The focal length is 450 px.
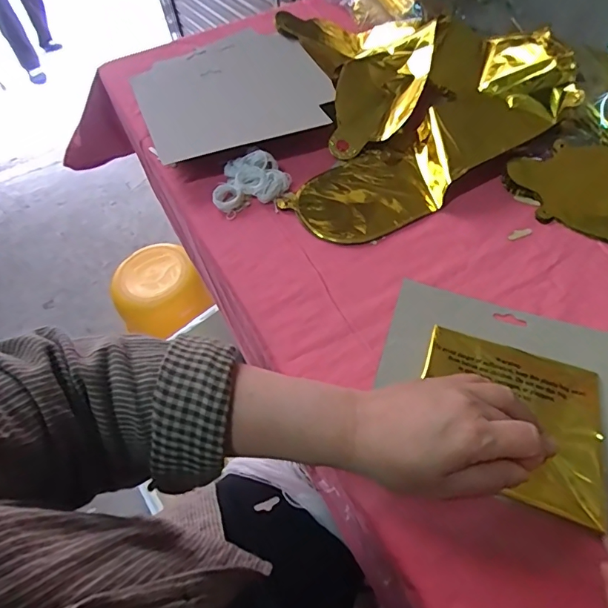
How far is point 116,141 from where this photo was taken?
28.37 inches

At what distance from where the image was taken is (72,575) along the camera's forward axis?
0.21 meters

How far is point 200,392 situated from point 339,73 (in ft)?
1.41

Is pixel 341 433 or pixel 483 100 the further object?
pixel 483 100

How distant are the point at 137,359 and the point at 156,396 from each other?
0.03 meters

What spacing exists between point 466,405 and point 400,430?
44 mm

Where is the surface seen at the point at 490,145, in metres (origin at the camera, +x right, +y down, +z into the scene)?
(0.206, -0.176, 0.486)

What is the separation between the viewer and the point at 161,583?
23.2 cm

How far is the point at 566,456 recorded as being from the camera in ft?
1.06

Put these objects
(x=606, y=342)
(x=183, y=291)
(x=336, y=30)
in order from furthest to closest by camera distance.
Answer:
(x=183, y=291) > (x=336, y=30) > (x=606, y=342)

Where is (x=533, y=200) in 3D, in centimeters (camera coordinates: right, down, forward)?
(24.4, -11.1, 47.1)

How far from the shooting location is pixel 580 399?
349mm

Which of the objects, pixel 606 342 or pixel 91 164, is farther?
pixel 91 164

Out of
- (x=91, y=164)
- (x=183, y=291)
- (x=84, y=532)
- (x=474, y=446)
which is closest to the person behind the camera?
(x=84, y=532)

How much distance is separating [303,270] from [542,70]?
14.09 inches

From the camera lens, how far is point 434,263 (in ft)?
1.41

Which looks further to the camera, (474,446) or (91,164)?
(91,164)

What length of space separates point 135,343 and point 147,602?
160 millimetres

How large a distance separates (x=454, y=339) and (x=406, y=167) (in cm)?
22.4

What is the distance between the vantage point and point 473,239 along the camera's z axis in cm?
44.8

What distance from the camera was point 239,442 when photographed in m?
0.31

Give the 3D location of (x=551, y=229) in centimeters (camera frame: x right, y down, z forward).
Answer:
(25.0, -7.6, 45.0)

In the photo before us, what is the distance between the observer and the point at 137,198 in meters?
1.57
